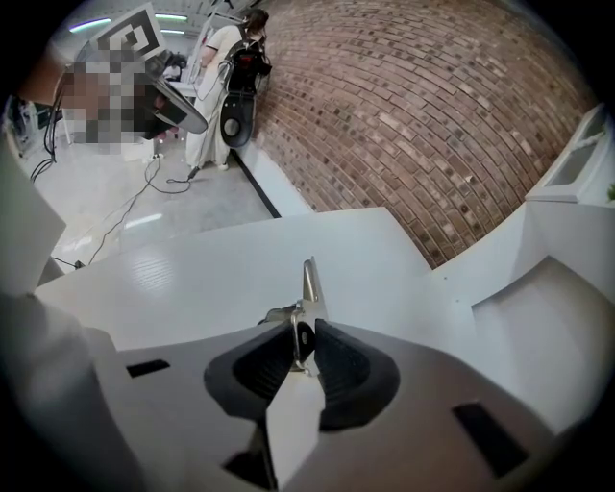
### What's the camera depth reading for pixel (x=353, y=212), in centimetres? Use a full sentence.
Pixel (x=353, y=212) has a depth from the camera of 41.4 cm.

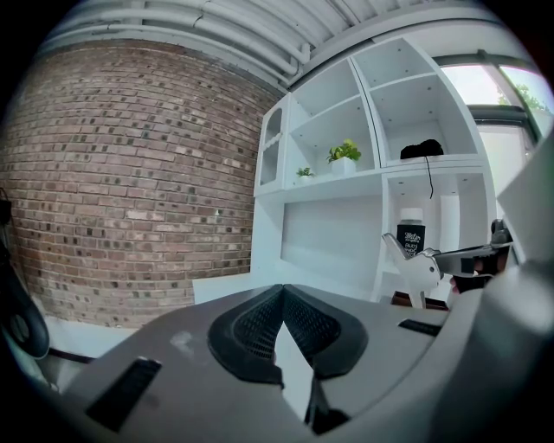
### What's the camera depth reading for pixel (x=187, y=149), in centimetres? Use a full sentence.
Pixel (x=187, y=149) has a depth from the camera of 63.3 cm.

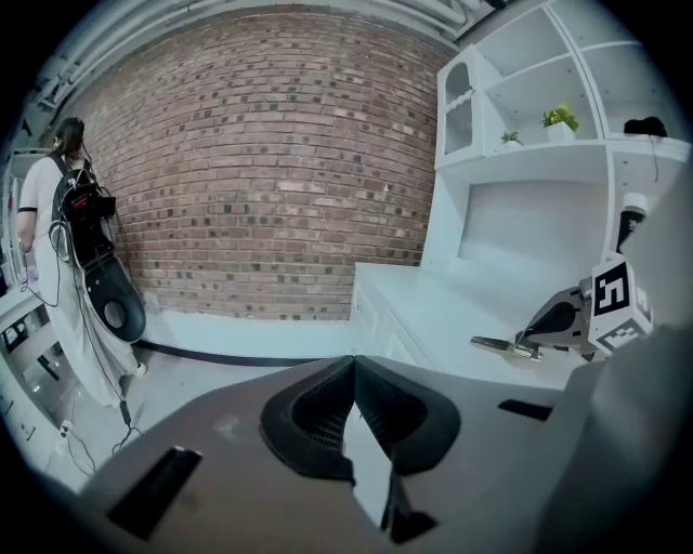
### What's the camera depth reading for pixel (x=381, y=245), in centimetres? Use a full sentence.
Pixel (x=381, y=245) has a depth from the camera of 87.0 cm.

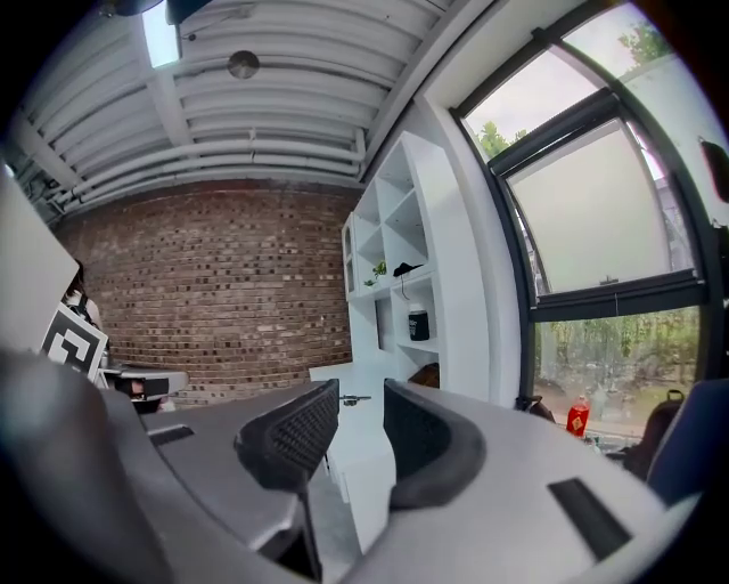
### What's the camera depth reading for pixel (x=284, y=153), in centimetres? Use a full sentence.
Pixel (x=284, y=153) has a depth from the camera of 116.2 cm.

